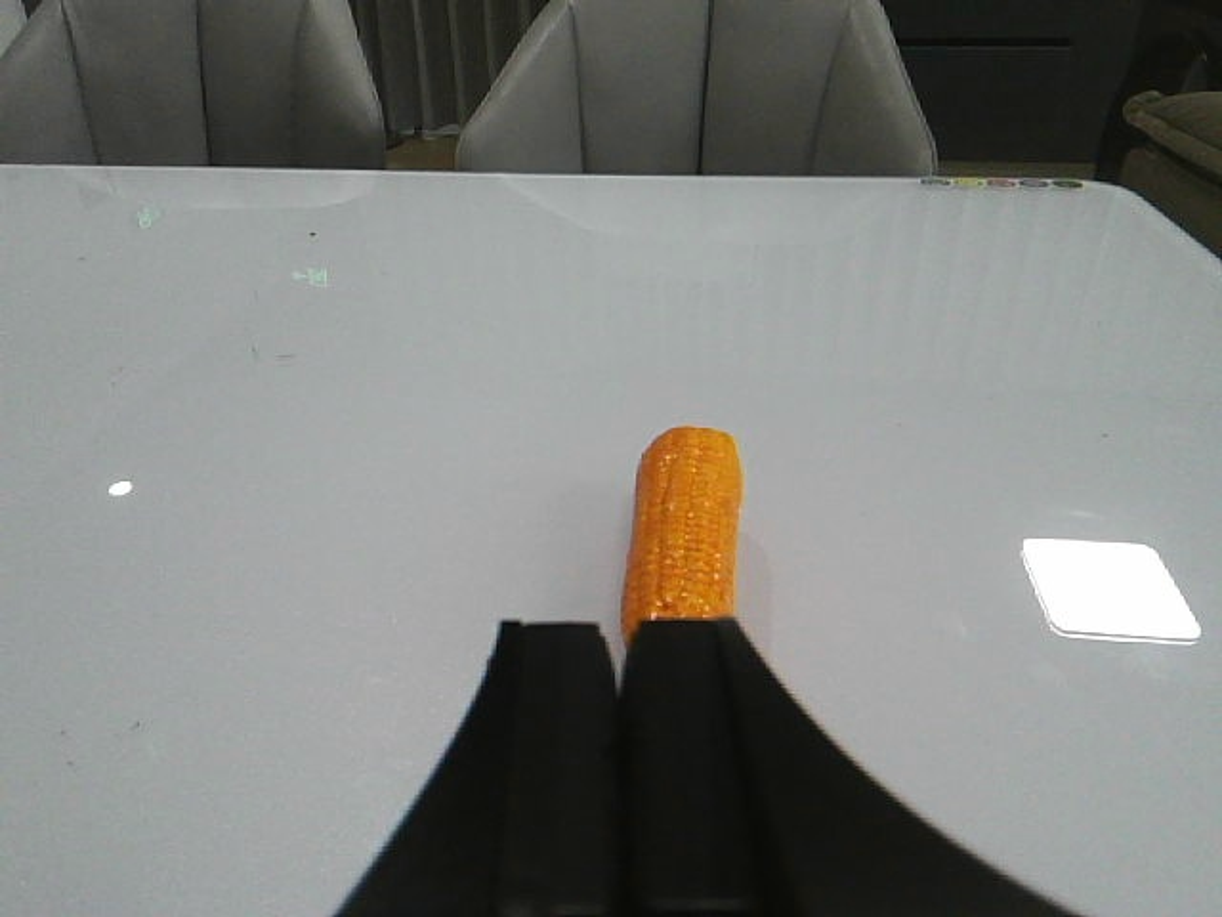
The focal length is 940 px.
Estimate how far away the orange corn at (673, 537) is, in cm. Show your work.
Actual size ≈ 3.9 cm
Endpoints: (632, 534), (737, 542)
Size in the image = √((737 - 632)² + (542 - 534)²) = 105 px
Depth = focal length × actual size / size in the image = 940 × 3.9 / 105 = 34.9 cm
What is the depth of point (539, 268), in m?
0.676
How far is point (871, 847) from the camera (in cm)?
7.2
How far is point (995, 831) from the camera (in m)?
0.282
